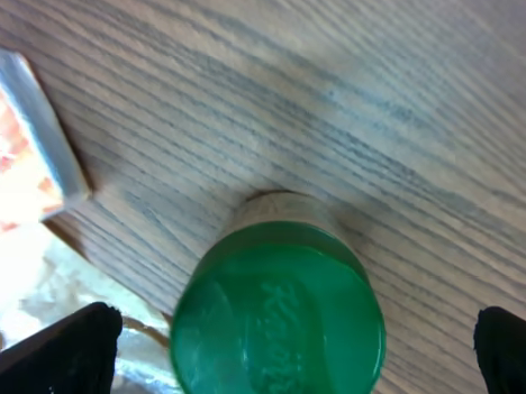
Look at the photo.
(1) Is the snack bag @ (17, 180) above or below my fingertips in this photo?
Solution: above
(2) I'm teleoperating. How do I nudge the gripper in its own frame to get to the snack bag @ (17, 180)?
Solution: 12.1cm to the left, 1.2cm up, 6.7cm forward
